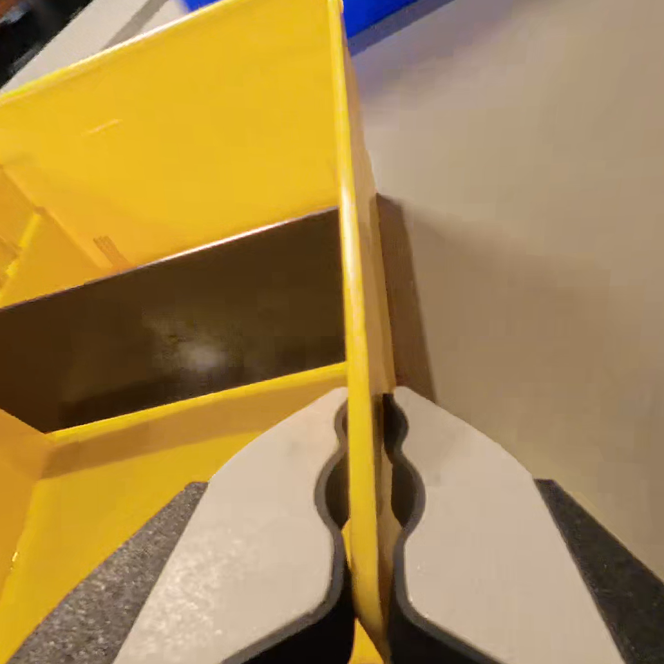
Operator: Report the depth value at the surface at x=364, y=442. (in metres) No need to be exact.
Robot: About 0.11 m
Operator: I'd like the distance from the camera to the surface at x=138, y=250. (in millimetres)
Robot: About 347 mm
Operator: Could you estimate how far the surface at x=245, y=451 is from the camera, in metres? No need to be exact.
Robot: About 0.10 m
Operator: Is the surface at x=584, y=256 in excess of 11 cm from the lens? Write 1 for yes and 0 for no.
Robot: 1
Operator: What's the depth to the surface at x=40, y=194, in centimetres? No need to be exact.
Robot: About 33 cm
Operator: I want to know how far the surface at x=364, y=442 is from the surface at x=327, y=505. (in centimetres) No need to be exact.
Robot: About 2 cm
